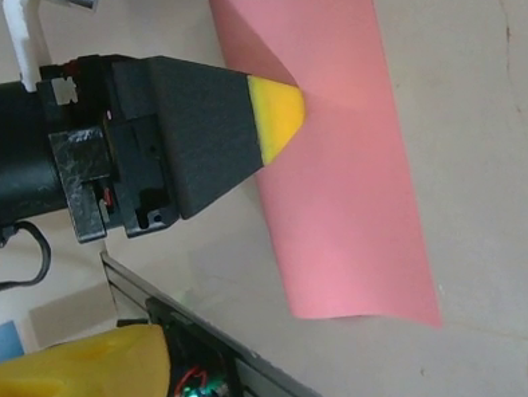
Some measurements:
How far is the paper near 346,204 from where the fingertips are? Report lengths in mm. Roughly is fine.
151mm.
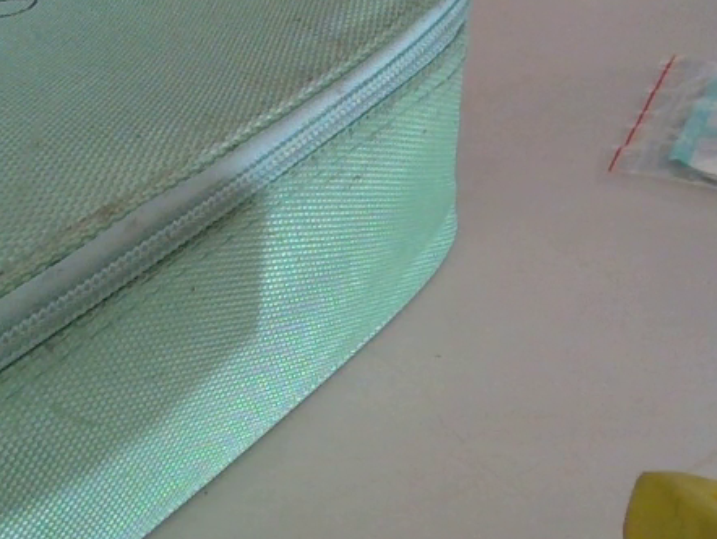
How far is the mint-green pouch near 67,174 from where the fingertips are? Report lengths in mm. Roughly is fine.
72mm.
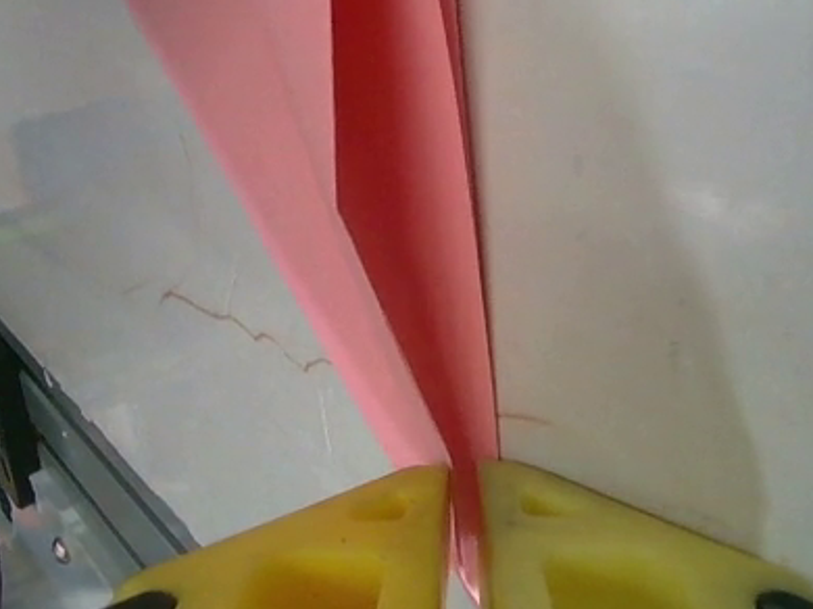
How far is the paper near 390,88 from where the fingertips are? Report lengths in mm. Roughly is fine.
48mm.
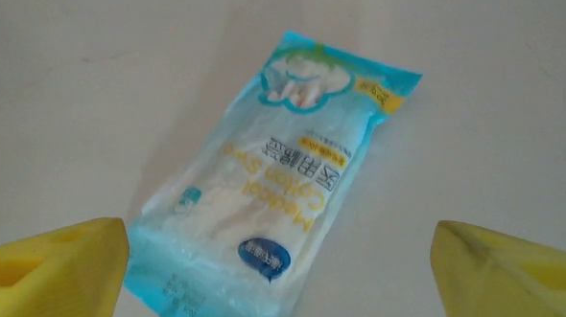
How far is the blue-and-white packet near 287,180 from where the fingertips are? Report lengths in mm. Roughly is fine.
95mm.
